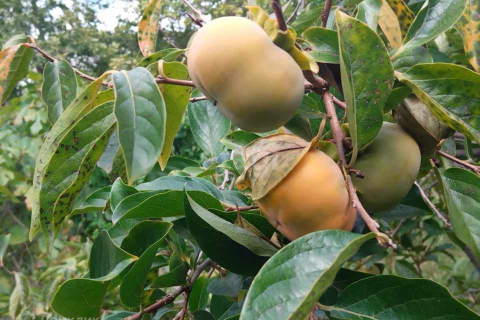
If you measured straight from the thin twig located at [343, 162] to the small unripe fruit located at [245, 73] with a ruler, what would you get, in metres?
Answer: 0.078 m
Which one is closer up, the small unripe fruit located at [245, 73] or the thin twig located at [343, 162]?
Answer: the small unripe fruit
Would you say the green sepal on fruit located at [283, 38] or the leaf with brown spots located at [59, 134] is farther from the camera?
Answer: the leaf with brown spots
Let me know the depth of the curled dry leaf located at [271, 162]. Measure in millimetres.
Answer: 278 mm
